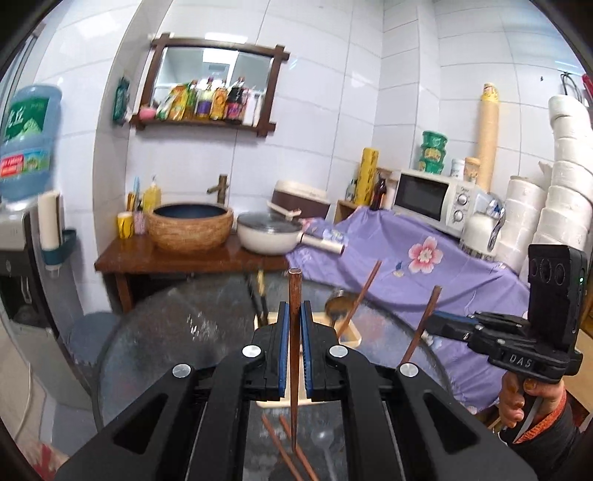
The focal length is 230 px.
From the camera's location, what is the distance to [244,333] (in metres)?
0.491

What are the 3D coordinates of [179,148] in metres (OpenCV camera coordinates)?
(-0.601, -0.521, 0.983)

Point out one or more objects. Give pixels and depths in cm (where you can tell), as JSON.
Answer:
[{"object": "glass table", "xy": [167, 333]}, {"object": "brown chopstick", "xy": [295, 355]}, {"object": "beige utensil holder", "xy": [352, 335], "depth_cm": 30.8}]

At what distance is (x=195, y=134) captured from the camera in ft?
3.237

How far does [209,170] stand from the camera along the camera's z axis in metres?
1.093

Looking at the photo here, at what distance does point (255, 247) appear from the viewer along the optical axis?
906 mm

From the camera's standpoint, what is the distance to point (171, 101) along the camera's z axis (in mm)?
796

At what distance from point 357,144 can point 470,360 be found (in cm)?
137.5

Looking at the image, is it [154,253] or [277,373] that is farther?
[154,253]

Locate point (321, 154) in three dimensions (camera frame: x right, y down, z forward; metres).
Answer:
(0.158, -0.580, 1.303)

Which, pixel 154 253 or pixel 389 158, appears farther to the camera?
pixel 389 158

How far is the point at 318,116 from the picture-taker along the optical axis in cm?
119.9

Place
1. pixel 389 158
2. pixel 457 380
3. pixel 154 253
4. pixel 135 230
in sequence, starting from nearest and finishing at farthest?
pixel 457 380, pixel 154 253, pixel 135 230, pixel 389 158

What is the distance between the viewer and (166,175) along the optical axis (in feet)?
3.298

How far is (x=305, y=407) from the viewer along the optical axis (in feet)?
1.065

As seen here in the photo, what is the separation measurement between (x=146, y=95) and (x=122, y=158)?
1.155 ft

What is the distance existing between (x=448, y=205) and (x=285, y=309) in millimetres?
1004

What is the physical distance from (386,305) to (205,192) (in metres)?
1.028
